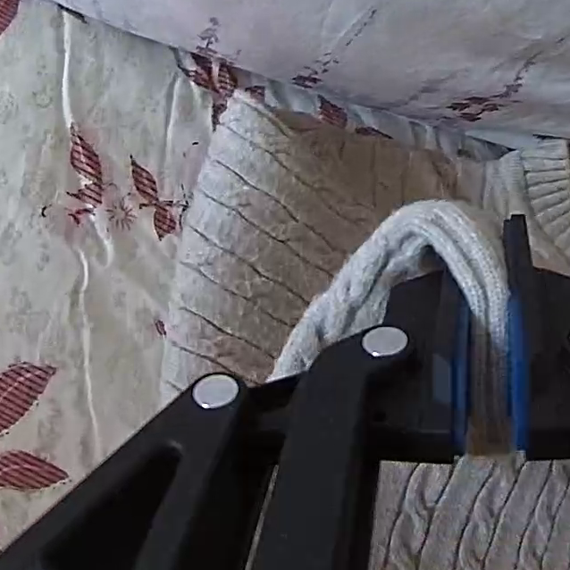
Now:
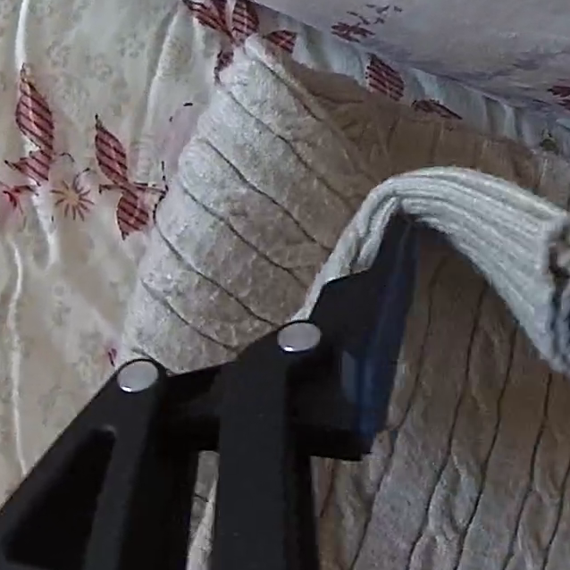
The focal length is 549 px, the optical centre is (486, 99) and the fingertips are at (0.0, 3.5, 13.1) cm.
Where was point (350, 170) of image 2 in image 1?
[315, 169]
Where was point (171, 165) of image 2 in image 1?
[190, 184]
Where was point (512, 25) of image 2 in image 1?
[412, 63]
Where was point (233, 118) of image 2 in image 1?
[234, 143]
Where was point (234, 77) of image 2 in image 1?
[230, 116]
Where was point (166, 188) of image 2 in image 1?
[187, 201]
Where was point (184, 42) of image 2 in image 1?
[187, 99]
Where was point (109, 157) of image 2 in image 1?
[143, 184]
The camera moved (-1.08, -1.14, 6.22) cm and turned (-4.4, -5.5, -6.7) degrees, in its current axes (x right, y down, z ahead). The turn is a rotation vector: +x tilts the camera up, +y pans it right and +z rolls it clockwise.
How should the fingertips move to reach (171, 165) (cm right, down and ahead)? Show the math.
In image 1: (190, 184)
Lens distortion: too large to triangulate
Depth by eye ≈ 12.4 cm
Right of the camera ≈ -8.1 cm
Down from the camera ≈ 1.7 cm
Offset = (right, down, depth) - fingertips = (-8.1, 1.7, 12.4) - (0.0, 3.5, 13.1) = (-8.1, -1.8, -0.7) cm
If I closed now, would that point be between the fingertips? no
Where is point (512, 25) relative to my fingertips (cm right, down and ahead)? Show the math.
In image 1: (412, 63)
Lens distortion: small
Without the rotation = (412, 63) rotated by (4.4, 5.5, 6.7) degrees = (472, 16)
Shift in x = 472 - 512 = -40 px
Pixels from centre = 472 - 486 = -14 px
Depth = (focal length × move right - pixels from centre × move ahead) / shift = (549 × (-1.08) - (-14) × 6.22) / (-40) = (-592.92 - (-87.08)) / (-40) = -505.84 / (-40) = 12.6 cm
Right of the camera = (x - centre x) × depth / focal length = (512 - 486) × 12.6 / 549 = 0.6 cm
Down from the camera = (y - centre y) × depth / focal length = (25 - 99) × 12.6 / 549 = -1.7 cm
Offset = (right, down, depth) - fingertips = (0.6, -1.7, 12.6) - (0.0, 3.5, 13.1) = (0.6, -5.2, -0.5) cm
If I closed now, would that point be between the fingertips? no
